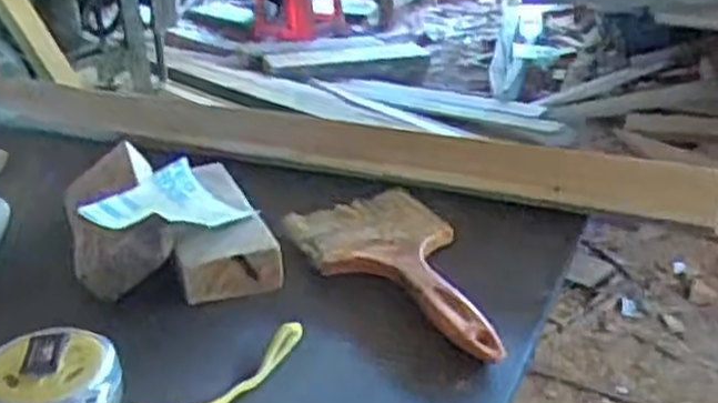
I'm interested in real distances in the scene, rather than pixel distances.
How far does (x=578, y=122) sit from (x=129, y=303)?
7.617 feet

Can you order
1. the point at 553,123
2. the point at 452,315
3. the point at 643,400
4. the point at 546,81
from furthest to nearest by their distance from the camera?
the point at 546,81 > the point at 553,123 > the point at 643,400 > the point at 452,315

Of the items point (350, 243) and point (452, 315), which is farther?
point (350, 243)

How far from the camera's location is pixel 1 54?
1653mm

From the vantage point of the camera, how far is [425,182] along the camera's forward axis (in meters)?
0.600

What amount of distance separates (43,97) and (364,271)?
16.16 inches

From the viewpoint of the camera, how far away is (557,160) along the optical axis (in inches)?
22.54

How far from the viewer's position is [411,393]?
42.1 cm

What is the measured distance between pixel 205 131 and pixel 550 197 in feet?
0.928

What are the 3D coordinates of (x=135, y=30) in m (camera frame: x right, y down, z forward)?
(-0.635, -0.487, 2.455)

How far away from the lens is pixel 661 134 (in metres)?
2.379

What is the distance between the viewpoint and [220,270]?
19.46 inches

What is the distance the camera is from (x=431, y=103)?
9.715 feet

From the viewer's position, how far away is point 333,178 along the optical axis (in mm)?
638

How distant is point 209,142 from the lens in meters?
0.692

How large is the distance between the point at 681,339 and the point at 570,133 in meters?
0.939

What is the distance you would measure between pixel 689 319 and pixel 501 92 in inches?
47.96

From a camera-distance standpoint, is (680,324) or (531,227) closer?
(531,227)

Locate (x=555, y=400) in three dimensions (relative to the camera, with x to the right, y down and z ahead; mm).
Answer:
(358, 362, 1605)

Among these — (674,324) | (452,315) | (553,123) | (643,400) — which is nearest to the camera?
(452,315)

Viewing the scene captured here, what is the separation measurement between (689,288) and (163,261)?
62.31 inches

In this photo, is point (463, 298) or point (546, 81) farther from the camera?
point (546, 81)

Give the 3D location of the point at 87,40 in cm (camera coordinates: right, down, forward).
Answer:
(-73.1, -43.3, 231.5)
